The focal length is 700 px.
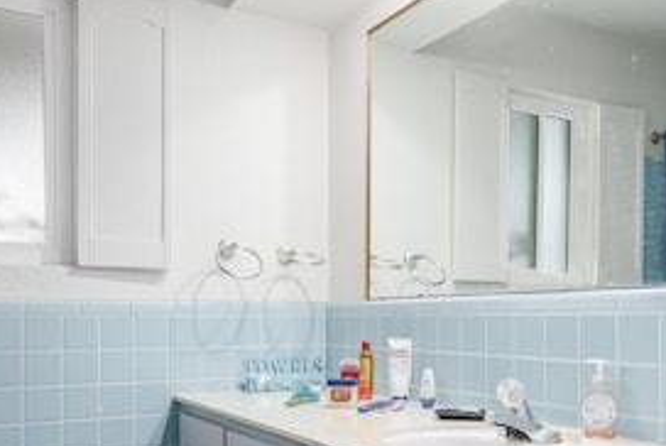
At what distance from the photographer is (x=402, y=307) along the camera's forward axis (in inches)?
91.2

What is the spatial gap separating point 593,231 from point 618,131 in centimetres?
24

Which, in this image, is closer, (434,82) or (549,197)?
(549,197)

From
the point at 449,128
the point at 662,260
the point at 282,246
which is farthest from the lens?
the point at 282,246

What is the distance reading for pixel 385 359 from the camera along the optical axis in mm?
2364

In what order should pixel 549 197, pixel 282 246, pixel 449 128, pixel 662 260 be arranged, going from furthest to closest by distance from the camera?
pixel 282 246, pixel 449 128, pixel 549 197, pixel 662 260

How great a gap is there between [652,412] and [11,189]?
2021mm

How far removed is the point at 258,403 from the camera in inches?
85.3

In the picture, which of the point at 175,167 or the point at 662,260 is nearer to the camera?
the point at 662,260

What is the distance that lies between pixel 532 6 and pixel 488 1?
0.18 m

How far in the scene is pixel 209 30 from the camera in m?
2.66

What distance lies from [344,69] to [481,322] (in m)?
1.19

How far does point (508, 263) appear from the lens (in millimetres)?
1958

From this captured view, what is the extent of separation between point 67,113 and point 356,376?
4.22 feet

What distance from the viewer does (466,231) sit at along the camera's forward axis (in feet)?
6.96

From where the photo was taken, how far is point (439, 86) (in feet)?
7.53

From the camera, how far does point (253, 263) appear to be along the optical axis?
103 inches

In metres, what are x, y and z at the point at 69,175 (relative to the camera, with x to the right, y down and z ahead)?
(-0.86, -0.14, 2.42)

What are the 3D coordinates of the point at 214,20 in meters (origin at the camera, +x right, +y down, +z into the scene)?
(-0.41, -0.70, 2.67)

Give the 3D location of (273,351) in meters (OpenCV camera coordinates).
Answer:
(-0.22, 0.48, 2.58)

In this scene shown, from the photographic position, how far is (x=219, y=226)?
2568 millimetres

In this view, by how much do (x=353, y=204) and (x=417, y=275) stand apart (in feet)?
1.42

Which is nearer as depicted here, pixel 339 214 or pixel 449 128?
pixel 449 128
